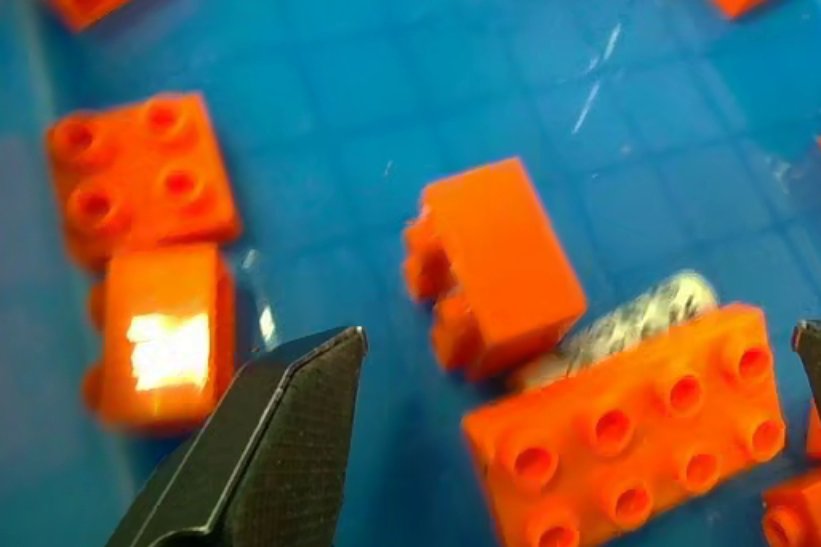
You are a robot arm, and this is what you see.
**Question:** Tell me if the orange toy brick at column 583, row 456 would slide into a 7 cm opening without touching the sides.
1. No
2. Yes
**Answer:** 2

